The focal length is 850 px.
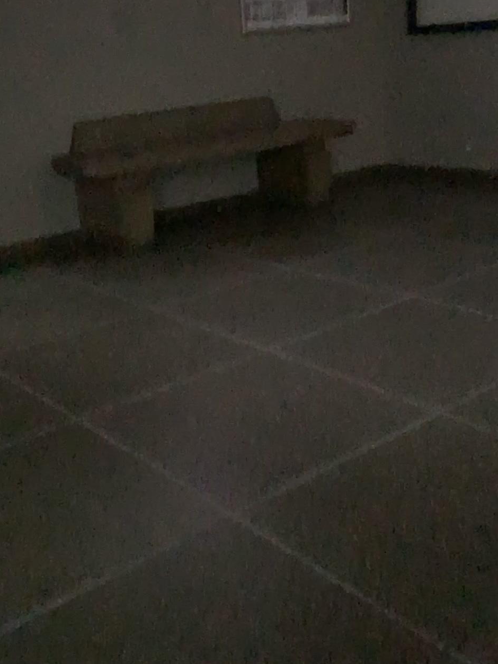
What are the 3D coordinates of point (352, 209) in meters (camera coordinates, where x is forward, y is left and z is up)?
(4.64, -0.57, 0.67)

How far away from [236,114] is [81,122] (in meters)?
0.88

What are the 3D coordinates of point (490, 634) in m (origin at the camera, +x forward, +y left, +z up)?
(1.40, -0.39, -0.49)

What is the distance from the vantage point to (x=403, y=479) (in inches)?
74.1

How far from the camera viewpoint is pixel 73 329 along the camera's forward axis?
2997 mm

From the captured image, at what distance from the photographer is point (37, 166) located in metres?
4.20

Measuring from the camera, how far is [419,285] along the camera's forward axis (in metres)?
3.19

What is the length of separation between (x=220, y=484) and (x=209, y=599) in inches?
16.1

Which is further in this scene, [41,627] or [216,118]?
[216,118]

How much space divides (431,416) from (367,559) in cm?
65

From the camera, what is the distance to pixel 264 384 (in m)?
2.43

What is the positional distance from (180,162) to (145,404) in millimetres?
2071

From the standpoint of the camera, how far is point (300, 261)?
3640mm

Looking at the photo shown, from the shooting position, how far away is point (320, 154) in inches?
187

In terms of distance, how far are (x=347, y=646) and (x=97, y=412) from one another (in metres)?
1.13

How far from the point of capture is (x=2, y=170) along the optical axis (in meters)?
4.07

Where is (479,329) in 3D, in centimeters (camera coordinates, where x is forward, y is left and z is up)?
(269, -73, 1)

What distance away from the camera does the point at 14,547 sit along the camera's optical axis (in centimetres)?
173

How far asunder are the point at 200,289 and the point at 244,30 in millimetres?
2135
